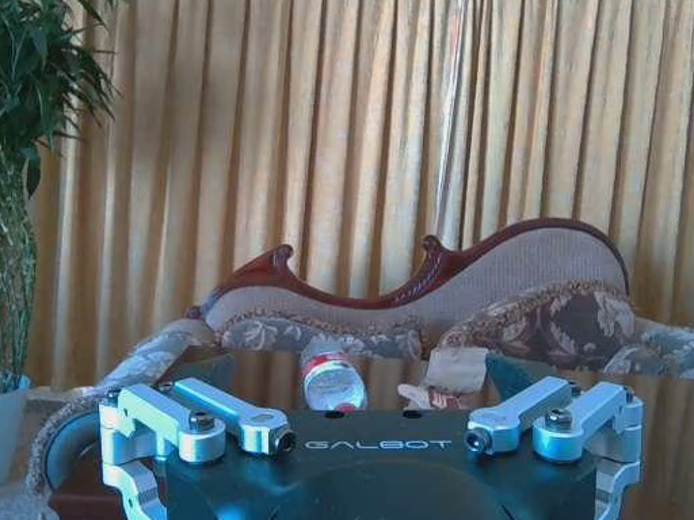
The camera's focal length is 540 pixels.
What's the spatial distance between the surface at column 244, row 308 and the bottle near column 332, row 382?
132.0 cm
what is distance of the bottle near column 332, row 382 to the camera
62.6 cm
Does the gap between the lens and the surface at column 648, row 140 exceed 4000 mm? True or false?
false
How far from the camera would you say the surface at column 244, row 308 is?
189.9 cm
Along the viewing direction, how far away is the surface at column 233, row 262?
255.8 cm
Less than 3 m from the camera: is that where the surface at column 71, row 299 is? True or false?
true
